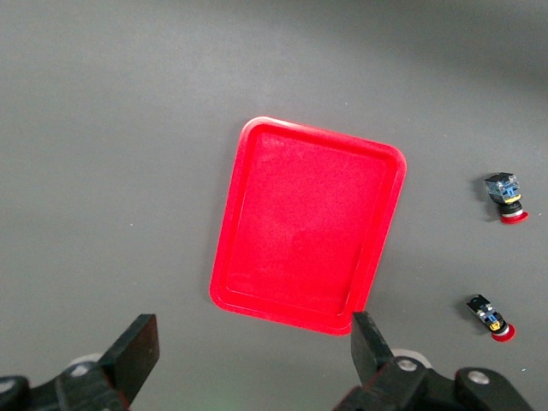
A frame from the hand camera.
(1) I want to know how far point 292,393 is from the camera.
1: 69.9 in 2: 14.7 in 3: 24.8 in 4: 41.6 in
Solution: 3
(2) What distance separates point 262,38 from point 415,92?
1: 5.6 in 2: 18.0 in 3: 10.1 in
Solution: 3
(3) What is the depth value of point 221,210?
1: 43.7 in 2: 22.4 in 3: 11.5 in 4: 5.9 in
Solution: 2
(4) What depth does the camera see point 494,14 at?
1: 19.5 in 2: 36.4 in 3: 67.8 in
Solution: 1
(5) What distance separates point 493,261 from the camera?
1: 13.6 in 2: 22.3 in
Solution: 2
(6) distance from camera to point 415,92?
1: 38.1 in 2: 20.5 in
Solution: 2
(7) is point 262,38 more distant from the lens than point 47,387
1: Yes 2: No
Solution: 1
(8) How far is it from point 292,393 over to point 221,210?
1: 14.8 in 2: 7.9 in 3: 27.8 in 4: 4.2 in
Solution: 1
